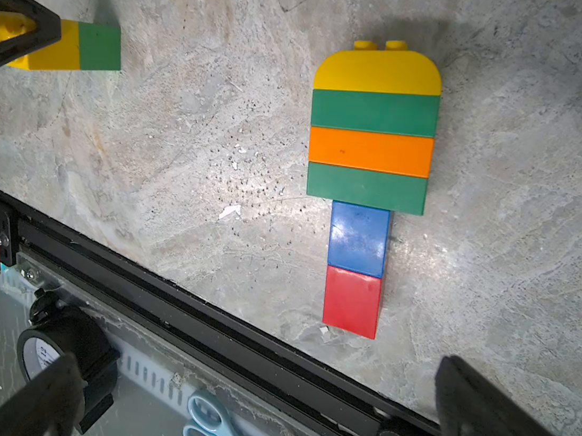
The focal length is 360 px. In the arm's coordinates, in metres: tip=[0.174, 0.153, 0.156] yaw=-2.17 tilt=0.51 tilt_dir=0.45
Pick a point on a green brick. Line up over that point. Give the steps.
Green brick: at (380, 190)
Spot straight below the gripper: (351, 225)
Error right in the picture ~ 0.015 m
Error up in the picture ~ 0.021 m
Picture right, in the arm's axes = (cos(yaw), sin(yaw)) = (cos(-2.17), sin(-2.17)) = (-0.564, -0.826)
Picture up, in the arm's axes = (-sin(yaw), cos(yaw)) = (0.826, -0.564)
Move = error right * picture right + error up * picture up = 0.015 * (-0.564, -0.826) + 0.021 * (0.826, -0.564) = (0.009, -0.024) m
Target = tip + move = (0.174, 0.153) + (0.009, -0.024) = (0.183, 0.129) m
Length of the move = sqrt(0.009**2 + (-0.024)**2) = 0.026 m
Lined up to begin with (within 0.02 m)? 0.026 >= 0.02, so no
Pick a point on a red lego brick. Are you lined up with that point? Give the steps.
Red lego brick: at (348, 312)
Spot straight below the gripper: (351, 225)
Error right in the picture ~ 0.002 m
Error up in the picture ~ -0.052 m
Picture right, in the arm's axes = (cos(yaw), sin(yaw)) = (cos(-2.17), sin(-2.17)) = (-0.564, -0.826)
Picture up, in the arm's axes = (-sin(yaw), cos(yaw)) = (0.826, -0.564)
Move = error right * picture right + error up * picture up = 0.002 * (-0.564, -0.826) + (-0.052) * (0.826, -0.564) = (-0.044, 0.028) m
Target = tip + move = (0.174, 0.153) + (-0.044, 0.028) = (0.130, 0.181) m
Length of the move = sqrt((-0.044)**2 + 0.028**2) = 0.052 m
Lined up (within 0.02 m)? 0.052 >= 0.02, so no
